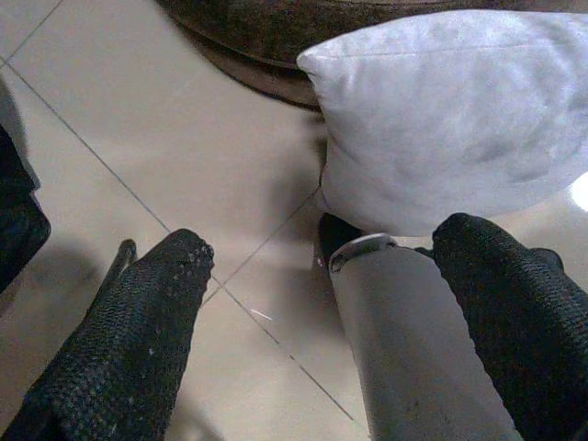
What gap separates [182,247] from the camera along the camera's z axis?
3.56 inches

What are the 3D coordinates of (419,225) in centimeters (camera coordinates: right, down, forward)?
(13.9, 0.5, 42.0)

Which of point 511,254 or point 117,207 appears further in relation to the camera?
point 117,207

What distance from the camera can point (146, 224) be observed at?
0.67 m

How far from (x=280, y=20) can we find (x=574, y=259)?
0.58 meters

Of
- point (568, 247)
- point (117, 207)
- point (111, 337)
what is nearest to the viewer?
point (111, 337)

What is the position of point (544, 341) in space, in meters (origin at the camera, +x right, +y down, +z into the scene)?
(0.042, 0.020, 0.063)

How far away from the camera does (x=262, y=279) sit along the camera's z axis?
0.64 m

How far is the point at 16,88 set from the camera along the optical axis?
70.7 centimetres

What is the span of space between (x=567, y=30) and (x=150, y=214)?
0.62 metres

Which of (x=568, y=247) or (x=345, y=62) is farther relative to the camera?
(x=568, y=247)

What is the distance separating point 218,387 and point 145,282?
645 millimetres

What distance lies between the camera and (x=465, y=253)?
3.59 inches

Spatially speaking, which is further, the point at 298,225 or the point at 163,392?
the point at 298,225

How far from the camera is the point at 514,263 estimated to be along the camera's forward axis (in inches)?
2.95

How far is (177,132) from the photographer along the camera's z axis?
0.66m

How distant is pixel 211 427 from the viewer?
0.65m

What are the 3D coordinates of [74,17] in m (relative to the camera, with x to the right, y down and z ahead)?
(-0.402, -0.372, 0.691)

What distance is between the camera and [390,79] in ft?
0.86

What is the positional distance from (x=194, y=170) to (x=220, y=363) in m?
0.34

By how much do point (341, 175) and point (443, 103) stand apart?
0.14 meters

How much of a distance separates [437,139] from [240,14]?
0.22 m

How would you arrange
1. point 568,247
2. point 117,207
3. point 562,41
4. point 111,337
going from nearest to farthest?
point 111,337 < point 562,41 < point 568,247 < point 117,207
